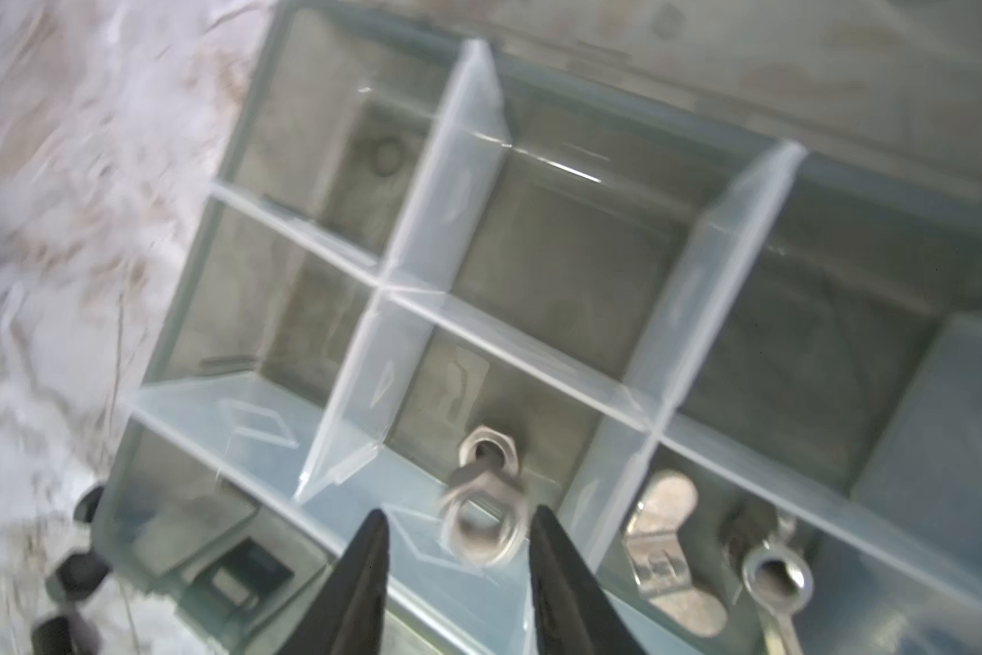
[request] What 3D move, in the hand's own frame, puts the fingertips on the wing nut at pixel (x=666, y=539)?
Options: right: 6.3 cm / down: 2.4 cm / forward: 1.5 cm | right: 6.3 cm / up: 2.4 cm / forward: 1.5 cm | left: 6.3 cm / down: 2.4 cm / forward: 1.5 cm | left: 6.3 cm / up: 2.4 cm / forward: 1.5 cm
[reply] right: 6.3 cm / down: 2.4 cm / forward: 1.5 cm
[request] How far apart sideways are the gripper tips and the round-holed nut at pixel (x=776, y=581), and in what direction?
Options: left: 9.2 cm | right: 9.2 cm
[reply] right: 9.2 cm
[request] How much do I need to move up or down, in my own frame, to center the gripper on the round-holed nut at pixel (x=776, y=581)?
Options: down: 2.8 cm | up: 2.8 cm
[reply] down: 2.8 cm
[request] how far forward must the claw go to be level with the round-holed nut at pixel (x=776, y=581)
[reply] 0.5 cm
